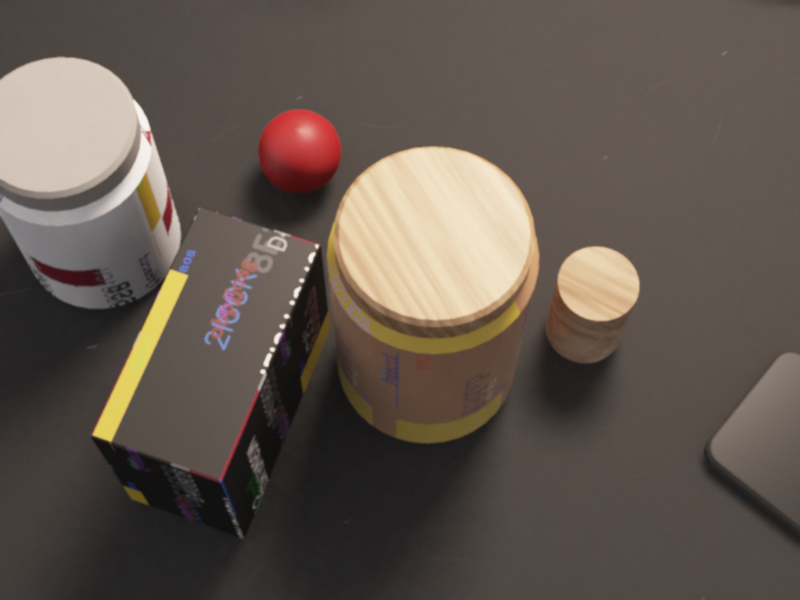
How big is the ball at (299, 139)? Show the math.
Real span: about 3.9 cm
Edge pixels: (299, 110), (299, 192)
Span in the image = 192 - 110 = 82 px
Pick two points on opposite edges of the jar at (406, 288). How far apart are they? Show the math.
Real span: about 7.8 cm
Edge pixels: (328, 270), (526, 317)
Span in the image = sqrt((526 - 328)^2 + (317 - 270)^2) = 204 px
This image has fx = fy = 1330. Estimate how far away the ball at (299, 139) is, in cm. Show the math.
Distance from the camera = focal length * real span / span in the image = 1330 * 3.9 / 82 = 63.3 cm
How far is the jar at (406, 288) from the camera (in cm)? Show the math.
Distance from the camera = focal length * real span / span in the image = 1330 * 7.8 / 204 = 50.9 cm
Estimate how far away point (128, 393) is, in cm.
51.5
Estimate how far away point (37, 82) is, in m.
0.55
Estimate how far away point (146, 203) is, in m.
0.57
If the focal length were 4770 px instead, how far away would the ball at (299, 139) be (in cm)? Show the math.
Distance from the camera = focal length * real span / span in the image = 4770 * 3.9 / 82 = 226.9 cm
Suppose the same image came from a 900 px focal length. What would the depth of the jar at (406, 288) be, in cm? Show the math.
Distance from the camera = focal length * real span / span in the image = 900 * 7.8 / 204 = 34.4 cm
